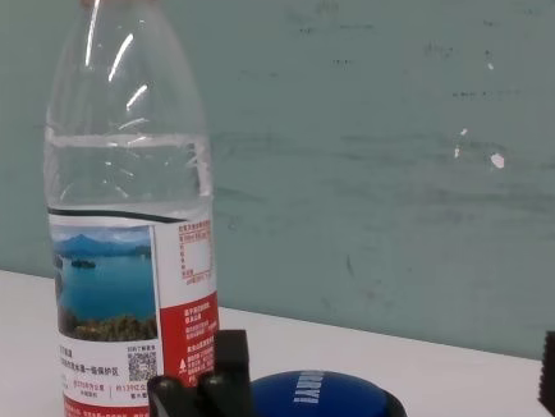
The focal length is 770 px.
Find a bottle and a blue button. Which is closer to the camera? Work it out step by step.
Bottle: pixel (127, 160), depth ≈ 27.0 cm
Blue button: pixel (303, 403), depth ≈ 32.3 cm
Depths: 27.0 < 32.3
Closer to the camera: bottle
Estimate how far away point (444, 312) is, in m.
0.524
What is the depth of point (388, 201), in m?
0.539
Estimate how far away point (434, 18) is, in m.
0.500
